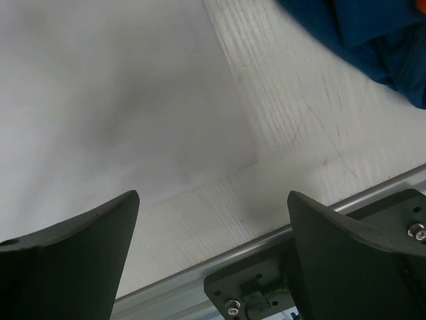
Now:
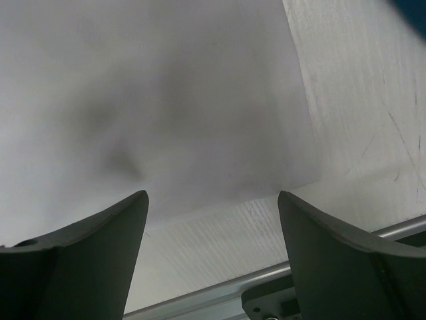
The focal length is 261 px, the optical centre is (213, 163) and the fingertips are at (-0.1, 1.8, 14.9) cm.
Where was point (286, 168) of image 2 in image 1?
[229, 155]
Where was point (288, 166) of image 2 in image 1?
[230, 153]
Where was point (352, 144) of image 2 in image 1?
[282, 132]
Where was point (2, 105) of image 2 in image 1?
out of view
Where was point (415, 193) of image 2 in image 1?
[342, 175]
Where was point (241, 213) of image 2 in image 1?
[195, 198]
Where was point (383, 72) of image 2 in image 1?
[298, 72]
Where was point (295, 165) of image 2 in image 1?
[236, 151]
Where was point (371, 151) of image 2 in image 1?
[299, 138]
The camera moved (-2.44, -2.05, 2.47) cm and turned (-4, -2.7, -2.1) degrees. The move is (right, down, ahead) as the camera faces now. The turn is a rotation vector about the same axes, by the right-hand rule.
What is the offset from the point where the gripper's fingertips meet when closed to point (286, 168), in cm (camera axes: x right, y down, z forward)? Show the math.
Same point in image 1: (229, 155)
Lens distortion: small
Corrected for the turn = (229, 155) rotated by (4, 2.7, 2.1) degrees = (242, 137)
Shift in x = 242 − 286 = -44 px
Pixels from centre = 242 − 213 = 29 px
Depth = (focal length × move right − pixels from centre × move ahead) / shift = (261 × (-2.44) − 29 × 2.47) / (-44) = (-636.84 − 71.63) / (-44) = -708.47 / (-44) = 16.1 cm
Right of the camera = (x − centre x) × depth / focal length = (286 − 213) × 16.1 / 261 = 4.5 cm
Down from the camera = (y − centre y) × depth / focal length = (168 − 163) × 16.1 / 261 = 0.3 cm
From the fingertips = (right, down, depth) − fingertips = (4.5, 0.3, 16.1) − (-0.1, 1.8, 14.9) = (4.6, -1.5, 1.2) cm
Between the fingers? no
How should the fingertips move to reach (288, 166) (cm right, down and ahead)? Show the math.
Same point in image 1: (230, 153)
Lens distortion: small
Corrected for the turn = (230, 153) rotated by (4, 2.7, 2.1) degrees = (243, 135)
Shift in x = 243 − 288 = -45 px
Pixels from centre = 243 − 213 = 30 px
Depth = (focal length × move right − pixels from centre × move ahead) / shift = (261 × (-2.44) − 30 × 2.47) / (-45) = (-636.84 − 74.1) / (-45) = -710.94 / (-45) = 15.8 cm
Right of the camera = (x − centre x) × depth / focal length = (288 − 213) × 15.8 / 261 = 4.5 cm
Down from the camera = (y − centre y) × depth / focal length = (166 − 163) × 15.8 / 261 = 0.2 cm
From the fingertips = (right, down, depth) − fingertips = (4.5, 0.2, 15.8) − (-0.1, 1.8, 14.9) = (4.6, -1.6, 0.9) cm
Between the fingers? no
